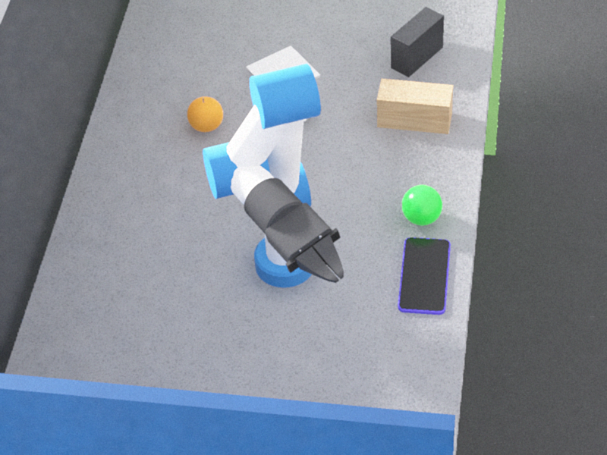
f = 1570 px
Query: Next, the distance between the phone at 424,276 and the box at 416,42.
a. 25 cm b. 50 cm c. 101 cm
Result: b.
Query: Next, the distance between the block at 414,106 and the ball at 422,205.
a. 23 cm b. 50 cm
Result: a.
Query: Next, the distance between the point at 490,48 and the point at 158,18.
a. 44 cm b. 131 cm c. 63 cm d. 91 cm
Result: c.
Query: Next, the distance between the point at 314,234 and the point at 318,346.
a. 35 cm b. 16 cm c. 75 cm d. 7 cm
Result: a.
